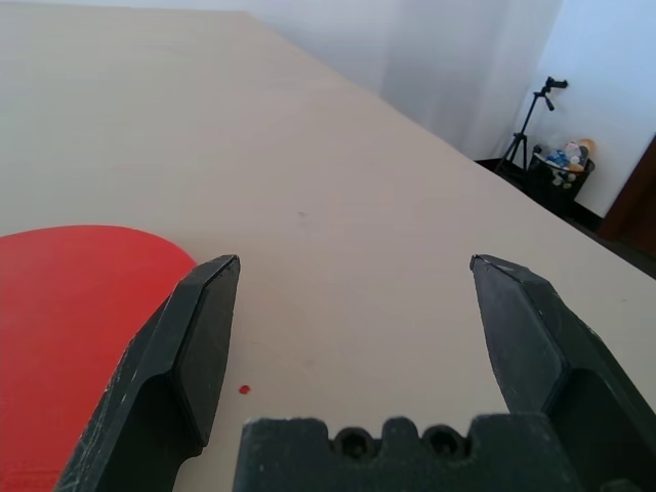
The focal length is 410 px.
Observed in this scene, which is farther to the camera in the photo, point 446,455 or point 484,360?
point 484,360

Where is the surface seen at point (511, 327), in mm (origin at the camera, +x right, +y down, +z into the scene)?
(45, 19, 96)

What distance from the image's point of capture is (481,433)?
0.060m

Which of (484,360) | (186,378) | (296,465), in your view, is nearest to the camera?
(296,465)

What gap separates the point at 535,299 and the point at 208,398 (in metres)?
0.077

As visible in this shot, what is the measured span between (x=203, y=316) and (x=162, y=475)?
3.2 cm

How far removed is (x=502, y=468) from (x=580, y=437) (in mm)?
32

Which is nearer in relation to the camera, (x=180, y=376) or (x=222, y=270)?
(x=180, y=376)

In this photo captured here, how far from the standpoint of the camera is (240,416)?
153 mm

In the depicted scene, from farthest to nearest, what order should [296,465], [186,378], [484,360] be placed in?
[484,360], [186,378], [296,465]

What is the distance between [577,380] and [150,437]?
0.080 meters

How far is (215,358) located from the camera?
0.098 m

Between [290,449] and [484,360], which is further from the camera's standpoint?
[484,360]

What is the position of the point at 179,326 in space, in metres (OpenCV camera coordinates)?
(-0.030, 0.017, 0.084)

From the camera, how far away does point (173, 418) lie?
8.0 centimetres

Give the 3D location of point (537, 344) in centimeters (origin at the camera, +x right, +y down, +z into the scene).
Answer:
(4.5, 2.1, 8.4)

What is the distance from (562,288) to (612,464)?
0.582ft

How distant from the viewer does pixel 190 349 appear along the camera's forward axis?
3.21 inches

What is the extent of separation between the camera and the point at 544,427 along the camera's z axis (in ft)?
0.197

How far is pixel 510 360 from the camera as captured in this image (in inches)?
3.76

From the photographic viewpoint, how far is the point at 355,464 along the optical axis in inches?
2.25

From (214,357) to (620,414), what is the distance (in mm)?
82

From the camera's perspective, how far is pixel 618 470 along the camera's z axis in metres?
0.067
